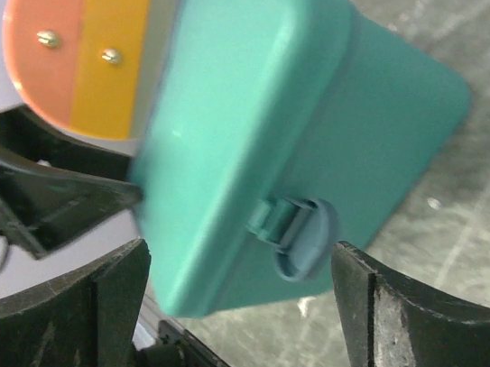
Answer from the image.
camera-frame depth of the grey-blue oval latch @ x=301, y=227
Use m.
0.194 metres.
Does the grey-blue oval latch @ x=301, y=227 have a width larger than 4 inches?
No.
